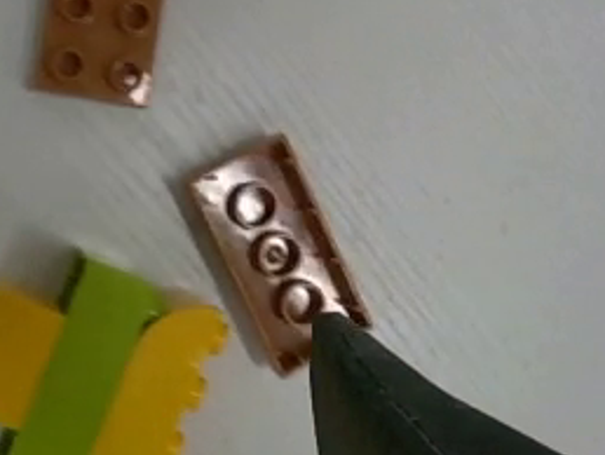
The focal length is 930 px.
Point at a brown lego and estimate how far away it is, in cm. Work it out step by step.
Location: (259, 205)
Edge pixels: (233, 277), (330, 230)
Apparent size = sqrt((330 - 233)^2 + (277 - 230)^2) = 108 px
Actual size: about 3.1 cm
Depth = focal length * actual size / apparent size = 930 * 3.1 / 108 = 26.7 cm
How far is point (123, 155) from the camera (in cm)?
26.5
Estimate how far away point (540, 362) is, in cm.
29.8
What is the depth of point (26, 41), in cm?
25.7
